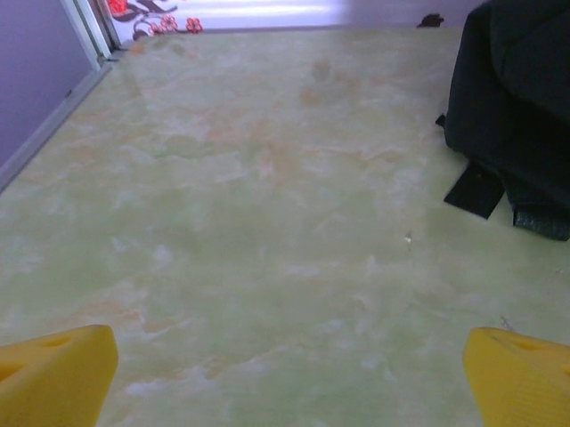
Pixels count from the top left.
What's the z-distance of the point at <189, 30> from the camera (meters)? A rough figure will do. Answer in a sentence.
The z-distance from the camera to the point at <189, 30> is 0.43 meters.

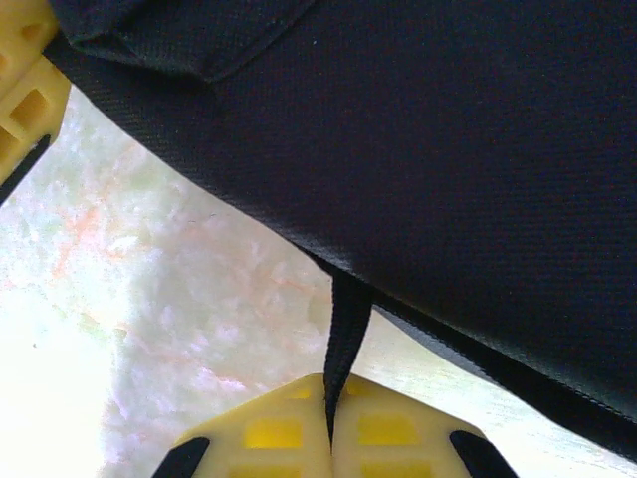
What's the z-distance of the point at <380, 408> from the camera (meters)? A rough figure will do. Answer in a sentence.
The z-distance from the camera to the point at <380, 408> is 0.07 meters.

